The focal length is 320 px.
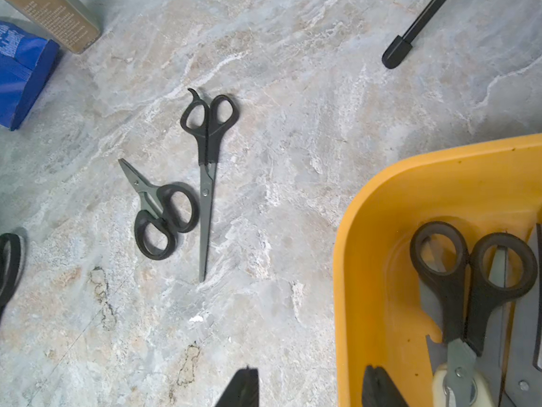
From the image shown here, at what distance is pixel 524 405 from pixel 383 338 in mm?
71

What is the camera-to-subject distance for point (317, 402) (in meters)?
0.198

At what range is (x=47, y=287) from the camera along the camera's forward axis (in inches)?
12.29

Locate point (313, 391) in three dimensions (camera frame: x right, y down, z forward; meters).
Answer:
(0.028, 0.110, 0.200)

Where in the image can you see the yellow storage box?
(481, 143)

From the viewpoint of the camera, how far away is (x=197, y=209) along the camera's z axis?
10.71 inches

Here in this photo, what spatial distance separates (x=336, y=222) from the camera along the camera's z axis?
22.4 centimetres

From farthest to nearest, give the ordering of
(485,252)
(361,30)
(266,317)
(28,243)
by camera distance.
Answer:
1. (28,243)
2. (361,30)
3. (266,317)
4. (485,252)

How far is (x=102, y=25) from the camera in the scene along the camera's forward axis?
15.45 inches

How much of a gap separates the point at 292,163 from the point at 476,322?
0.156 meters

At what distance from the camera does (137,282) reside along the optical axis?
0.276 metres

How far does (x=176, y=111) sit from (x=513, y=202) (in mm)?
279

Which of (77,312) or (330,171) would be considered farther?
(77,312)

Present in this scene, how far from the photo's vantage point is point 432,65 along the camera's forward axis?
0.226 m

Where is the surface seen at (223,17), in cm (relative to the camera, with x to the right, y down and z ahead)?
(-4.5, -17.2, 32.2)

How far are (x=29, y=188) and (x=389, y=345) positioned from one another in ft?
1.237

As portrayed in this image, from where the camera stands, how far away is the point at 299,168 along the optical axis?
24.7 cm

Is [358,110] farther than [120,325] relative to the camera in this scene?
No
